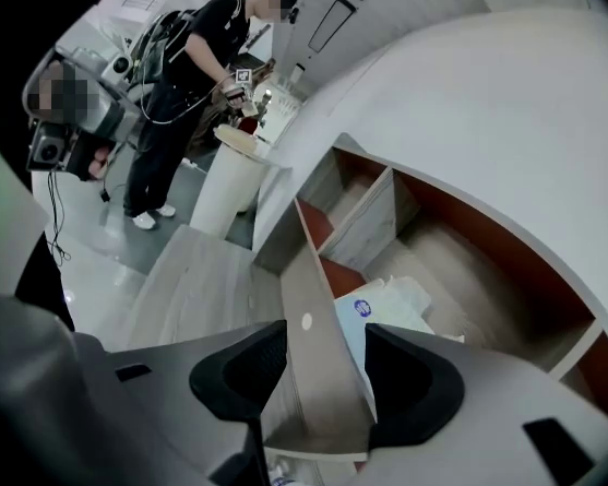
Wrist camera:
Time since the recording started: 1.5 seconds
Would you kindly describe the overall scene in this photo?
A wide, tilted view shows dark gripper fingers above an open wooden compartment with a pale packet inside. In the background, a person in dark clothes and white shoes stands near a tall, light-coloured bin. The surroundings are mostly white and grey.
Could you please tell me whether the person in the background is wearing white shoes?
Yes, they are.
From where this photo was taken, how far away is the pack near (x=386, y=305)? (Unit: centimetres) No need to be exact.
17 centimetres
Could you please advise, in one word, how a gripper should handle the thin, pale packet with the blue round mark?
Gently
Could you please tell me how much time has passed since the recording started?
1.5 seconds
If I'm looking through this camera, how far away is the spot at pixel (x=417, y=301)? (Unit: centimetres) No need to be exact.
21 centimetres
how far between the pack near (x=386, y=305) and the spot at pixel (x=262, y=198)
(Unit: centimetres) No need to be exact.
185 centimetres
